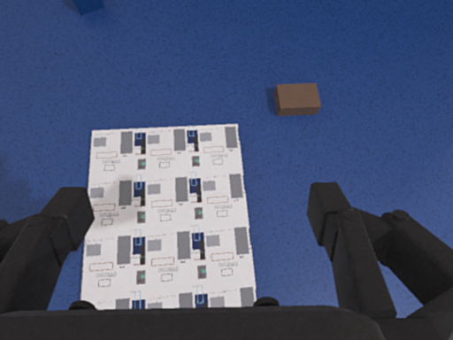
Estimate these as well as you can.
Relative to my gripper, is the book on the left or the right? Answer in a sentence.
Answer: To grasp the book, the jaws have to slide left.
Question for the scene: gripper goes 70 mm ahead in its facing direction — is the book still beyond it? (yes/no)
Answer: yes
In the gripper's frame of reference, is the book up or down from the jaws' axis, and how much? Answer in a sentence.
Answer: In tool coordinates, the vertical delta from the gripper's pointing axis to the book is 115 mm down.
